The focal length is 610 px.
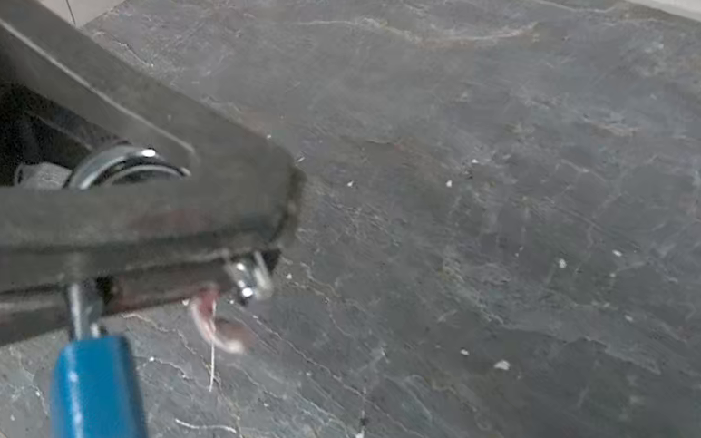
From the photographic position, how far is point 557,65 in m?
0.499

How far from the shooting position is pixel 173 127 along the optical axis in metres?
0.098

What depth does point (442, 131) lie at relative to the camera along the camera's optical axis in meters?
0.461

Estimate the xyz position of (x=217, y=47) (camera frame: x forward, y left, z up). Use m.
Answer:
(0.540, 0.116, 0.144)

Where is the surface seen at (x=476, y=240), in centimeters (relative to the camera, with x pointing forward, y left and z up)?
(40.4, -6.5, -1.0)

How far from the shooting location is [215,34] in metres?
0.555

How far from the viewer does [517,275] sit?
390 millimetres

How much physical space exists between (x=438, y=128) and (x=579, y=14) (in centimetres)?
15.6

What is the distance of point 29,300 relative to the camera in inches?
3.55

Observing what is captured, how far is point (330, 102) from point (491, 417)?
0.231 metres

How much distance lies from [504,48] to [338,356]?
0.273 meters

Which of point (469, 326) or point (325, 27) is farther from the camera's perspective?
point (325, 27)

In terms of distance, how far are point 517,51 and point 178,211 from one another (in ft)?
1.507

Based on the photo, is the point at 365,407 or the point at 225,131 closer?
the point at 225,131

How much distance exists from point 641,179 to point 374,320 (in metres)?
0.175

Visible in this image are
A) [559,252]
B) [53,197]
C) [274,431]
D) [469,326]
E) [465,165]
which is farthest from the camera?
[465,165]

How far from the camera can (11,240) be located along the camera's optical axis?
0.078m

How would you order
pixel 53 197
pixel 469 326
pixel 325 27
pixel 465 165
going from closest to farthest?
pixel 53 197, pixel 469 326, pixel 465 165, pixel 325 27

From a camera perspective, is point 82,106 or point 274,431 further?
point 274,431

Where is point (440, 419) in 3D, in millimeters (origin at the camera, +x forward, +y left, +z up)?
(339, -36, -87)

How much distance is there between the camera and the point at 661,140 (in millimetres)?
451

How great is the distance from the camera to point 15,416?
1.064 feet

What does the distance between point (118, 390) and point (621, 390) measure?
1.022 feet
